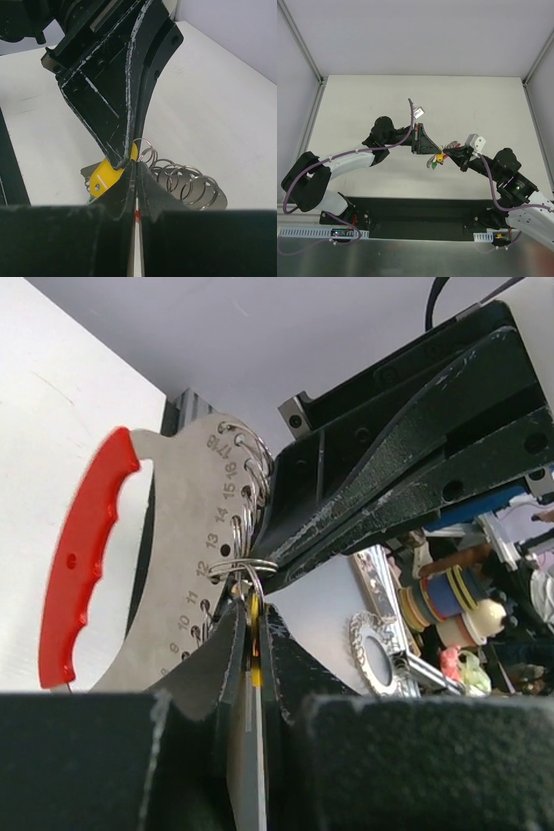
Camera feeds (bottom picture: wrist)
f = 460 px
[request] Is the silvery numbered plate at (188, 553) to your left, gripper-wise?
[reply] yep
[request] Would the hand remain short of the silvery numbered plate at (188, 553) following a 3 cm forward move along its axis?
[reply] nope
